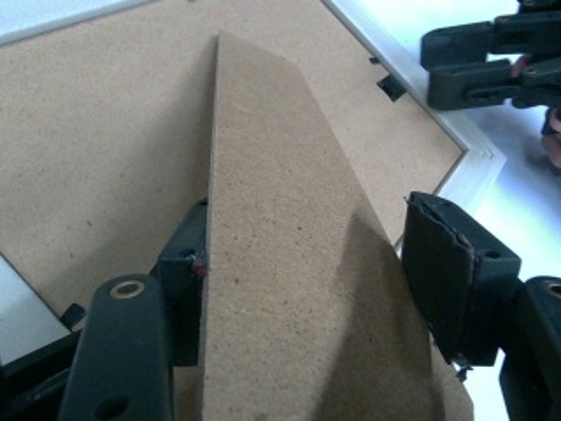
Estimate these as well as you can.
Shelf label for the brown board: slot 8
**From where this photo was taken, how far away is the point at column 291, row 220? Round it.**
I'd estimate 4 inches.

**For my depth test, please say which of the spot at column 116, row 267 and the spot at column 121, row 90 is the farther object.**
It's the spot at column 121, row 90.

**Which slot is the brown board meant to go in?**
Slot 8

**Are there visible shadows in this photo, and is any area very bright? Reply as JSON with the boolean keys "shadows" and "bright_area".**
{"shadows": true, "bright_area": true}

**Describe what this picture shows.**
Black gripper jaws are on either side of a brown, fibreboard-like piece, above a similar brown panel with a pale frame, with another black mechanical part at the upper right.

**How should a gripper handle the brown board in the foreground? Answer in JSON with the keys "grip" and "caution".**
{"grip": "hold it firmly by its two opposite long edges", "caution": "keep it steady and avoid knocking it against the pale frame"}

